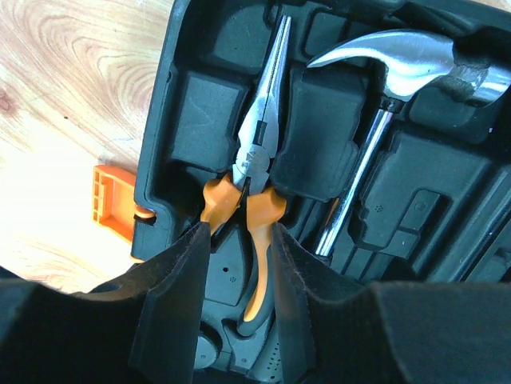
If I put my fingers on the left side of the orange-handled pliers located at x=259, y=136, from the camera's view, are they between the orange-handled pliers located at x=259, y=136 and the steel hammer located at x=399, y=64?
no
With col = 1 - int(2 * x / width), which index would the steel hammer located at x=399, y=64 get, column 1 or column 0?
column 0
